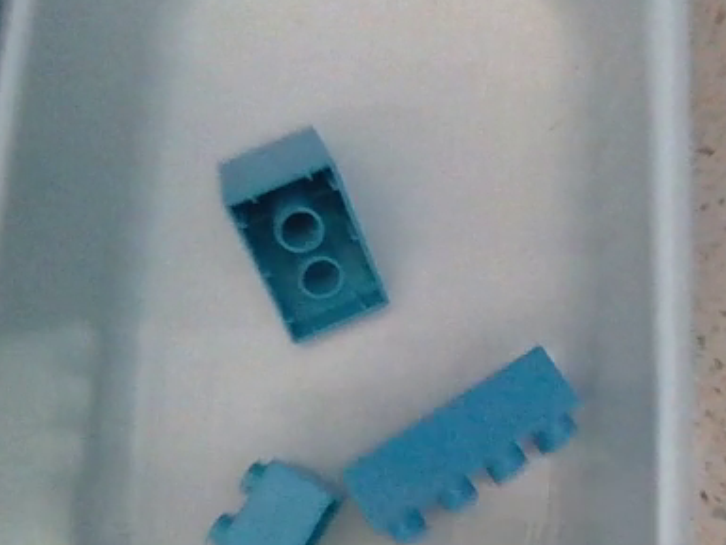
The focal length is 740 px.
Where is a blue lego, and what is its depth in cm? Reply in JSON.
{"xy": [423, 466], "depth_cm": 19.2}
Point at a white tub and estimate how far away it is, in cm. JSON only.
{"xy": [485, 65], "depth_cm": 23.8}
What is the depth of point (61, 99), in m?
0.189
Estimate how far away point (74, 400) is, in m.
0.202
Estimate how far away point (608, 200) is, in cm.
20.7
